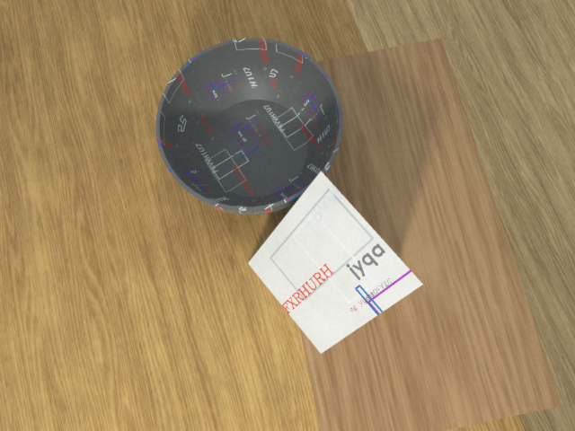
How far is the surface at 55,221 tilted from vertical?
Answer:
90°
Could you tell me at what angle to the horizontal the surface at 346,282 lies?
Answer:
53°
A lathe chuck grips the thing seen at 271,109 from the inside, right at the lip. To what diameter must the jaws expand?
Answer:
18.1 cm
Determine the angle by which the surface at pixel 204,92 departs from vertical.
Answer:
30°
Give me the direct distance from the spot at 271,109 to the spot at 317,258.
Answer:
20.3 cm
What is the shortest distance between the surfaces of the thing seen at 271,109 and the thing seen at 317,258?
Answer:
0.5 cm
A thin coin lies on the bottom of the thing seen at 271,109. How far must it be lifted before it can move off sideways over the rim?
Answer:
6.9 cm
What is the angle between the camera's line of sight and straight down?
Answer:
14°
